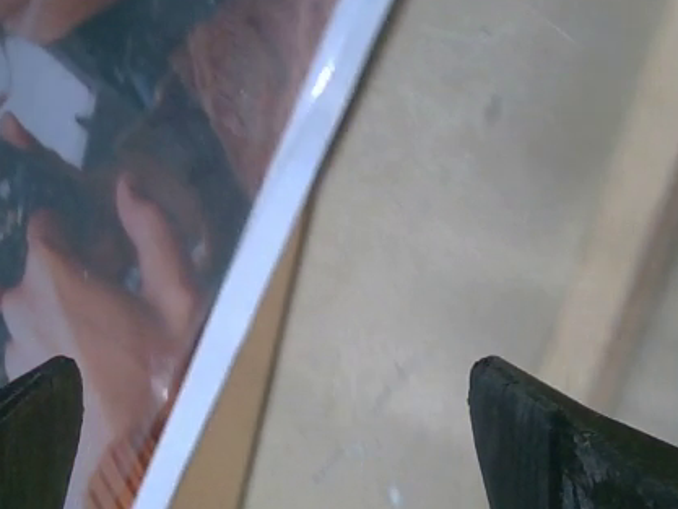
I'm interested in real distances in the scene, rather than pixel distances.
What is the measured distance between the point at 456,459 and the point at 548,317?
58mm

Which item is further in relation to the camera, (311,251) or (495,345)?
(311,251)

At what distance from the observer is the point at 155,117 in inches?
10.60

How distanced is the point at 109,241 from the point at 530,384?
0.692 ft

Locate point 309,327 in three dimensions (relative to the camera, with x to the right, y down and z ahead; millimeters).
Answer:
(-11, 27, 255)

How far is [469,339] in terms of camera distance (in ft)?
0.75

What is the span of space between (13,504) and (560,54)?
0.587 ft

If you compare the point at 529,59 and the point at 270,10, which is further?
the point at 270,10

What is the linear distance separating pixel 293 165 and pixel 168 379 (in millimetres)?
107

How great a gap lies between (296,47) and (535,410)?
0.16 meters

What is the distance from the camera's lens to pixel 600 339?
21.2cm

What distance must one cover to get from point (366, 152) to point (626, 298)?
0.09 metres

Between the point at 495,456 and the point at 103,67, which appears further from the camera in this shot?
the point at 103,67

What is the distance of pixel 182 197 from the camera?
269 mm

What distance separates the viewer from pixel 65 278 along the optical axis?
0.999 feet

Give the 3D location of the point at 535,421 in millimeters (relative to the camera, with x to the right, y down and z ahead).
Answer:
(31, 27, 114)

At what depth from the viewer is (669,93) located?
0.643 ft

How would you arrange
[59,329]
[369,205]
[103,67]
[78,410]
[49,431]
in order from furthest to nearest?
1. [59,329]
2. [103,67]
3. [369,205]
4. [78,410]
5. [49,431]

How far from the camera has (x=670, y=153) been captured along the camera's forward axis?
7.79 inches

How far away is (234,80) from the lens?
0.25 metres

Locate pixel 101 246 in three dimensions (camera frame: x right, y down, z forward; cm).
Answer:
(-10.0, -0.3, 29.2)

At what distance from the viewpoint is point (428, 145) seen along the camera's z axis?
22.7 centimetres

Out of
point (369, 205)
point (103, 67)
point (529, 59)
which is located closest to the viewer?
point (529, 59)
